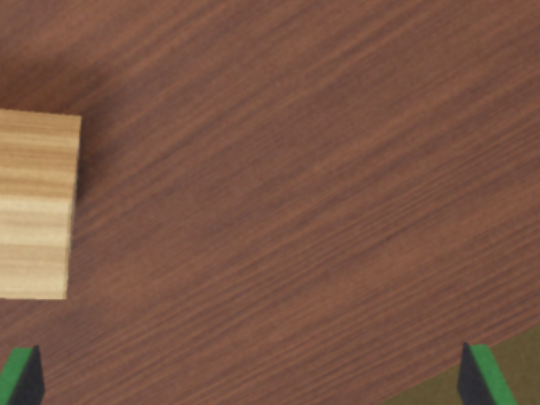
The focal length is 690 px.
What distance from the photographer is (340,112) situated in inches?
7.66

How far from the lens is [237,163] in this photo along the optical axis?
0.20 m

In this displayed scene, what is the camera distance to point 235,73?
181mm

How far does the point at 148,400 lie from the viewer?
27.4 centimetres

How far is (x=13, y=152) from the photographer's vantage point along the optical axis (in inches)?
6.51

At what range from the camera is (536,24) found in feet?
0.61

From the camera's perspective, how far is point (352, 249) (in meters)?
0.23

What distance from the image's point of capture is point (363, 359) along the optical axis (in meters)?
0.28

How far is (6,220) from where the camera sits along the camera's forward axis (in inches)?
6.23
